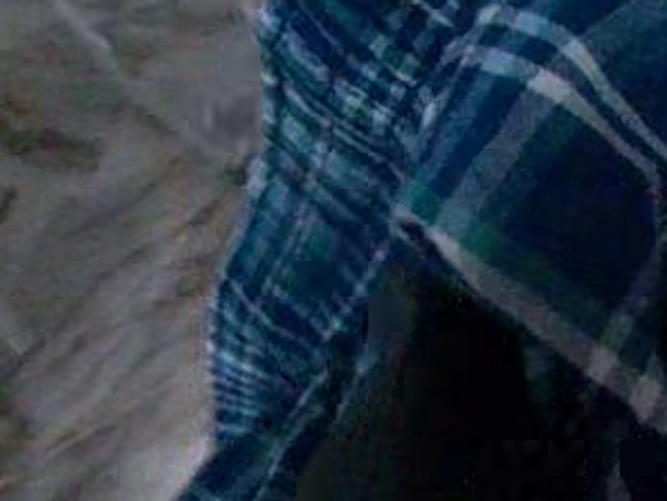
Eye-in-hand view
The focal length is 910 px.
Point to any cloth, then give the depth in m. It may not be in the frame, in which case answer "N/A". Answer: (564, 104), 0.063 m
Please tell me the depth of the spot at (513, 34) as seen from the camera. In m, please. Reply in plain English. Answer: The spot at (513, 34) sits about 0.065 m away.
